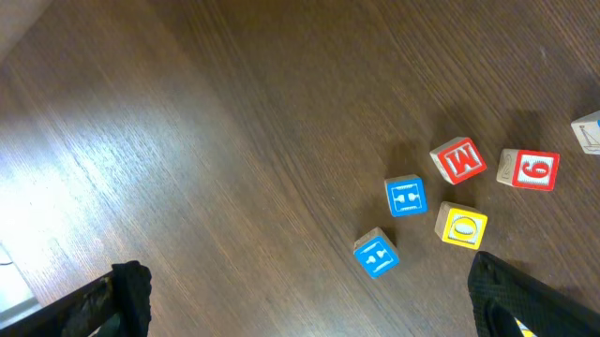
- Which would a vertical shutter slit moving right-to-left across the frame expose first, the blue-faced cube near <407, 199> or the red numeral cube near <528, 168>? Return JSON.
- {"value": "the red numeral cube"}
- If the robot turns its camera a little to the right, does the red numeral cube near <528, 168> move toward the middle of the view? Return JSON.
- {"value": "yes"}
